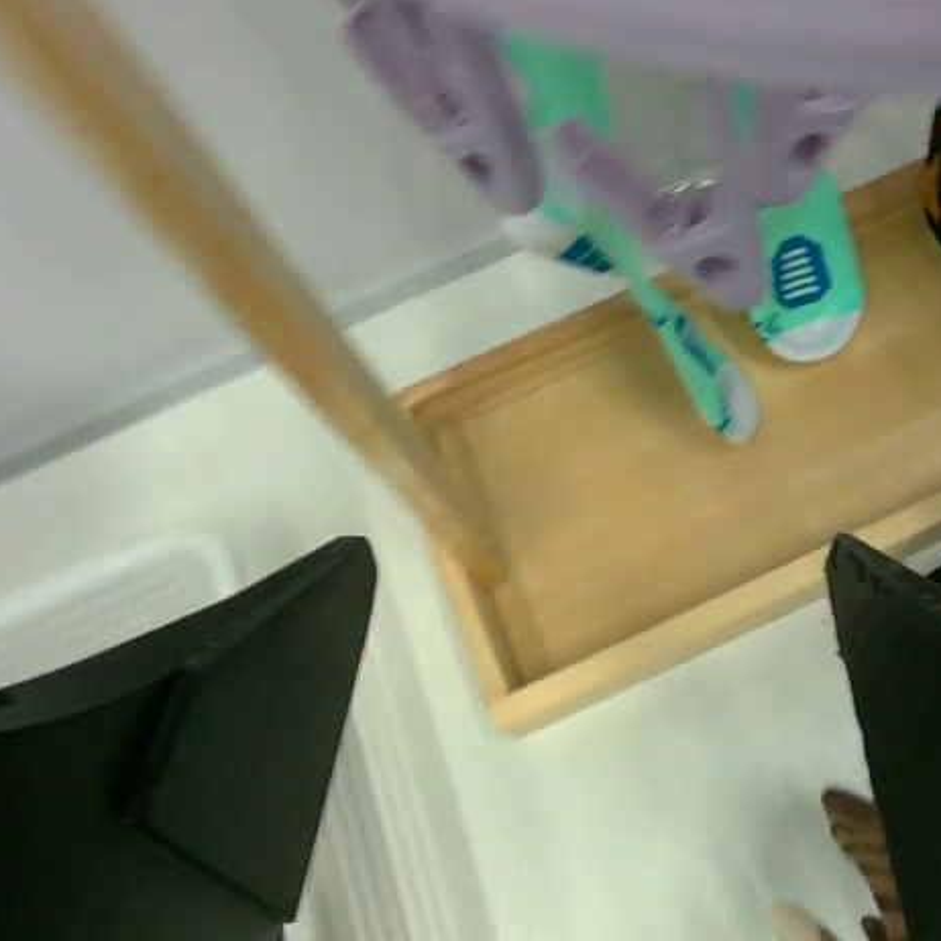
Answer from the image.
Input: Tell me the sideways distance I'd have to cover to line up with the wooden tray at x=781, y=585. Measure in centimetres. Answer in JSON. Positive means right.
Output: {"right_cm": 10.6}
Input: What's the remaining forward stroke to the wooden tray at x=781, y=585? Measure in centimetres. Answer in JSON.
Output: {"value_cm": 15.0}
